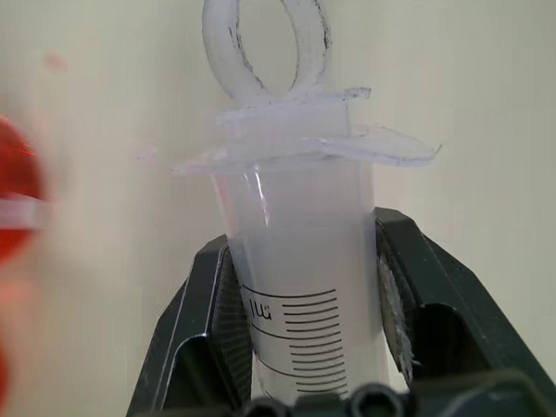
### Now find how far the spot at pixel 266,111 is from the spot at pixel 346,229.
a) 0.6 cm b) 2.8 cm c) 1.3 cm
b

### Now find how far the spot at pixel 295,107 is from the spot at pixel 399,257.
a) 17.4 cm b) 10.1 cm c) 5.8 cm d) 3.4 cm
d

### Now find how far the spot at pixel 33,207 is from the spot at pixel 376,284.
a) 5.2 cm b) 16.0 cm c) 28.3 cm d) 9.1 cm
b

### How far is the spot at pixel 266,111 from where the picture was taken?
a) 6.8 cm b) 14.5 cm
a

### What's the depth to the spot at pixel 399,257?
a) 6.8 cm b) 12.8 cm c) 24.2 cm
a

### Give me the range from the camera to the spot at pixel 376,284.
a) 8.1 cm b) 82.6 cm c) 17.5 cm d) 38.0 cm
a

